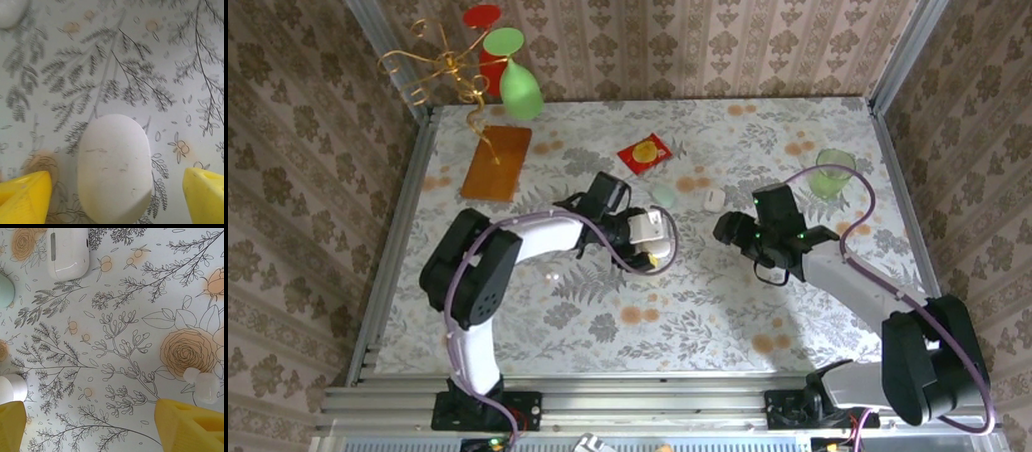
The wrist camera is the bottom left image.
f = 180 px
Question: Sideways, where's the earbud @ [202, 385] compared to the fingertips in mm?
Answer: right by 84

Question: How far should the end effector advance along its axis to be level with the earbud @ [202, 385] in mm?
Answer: 36

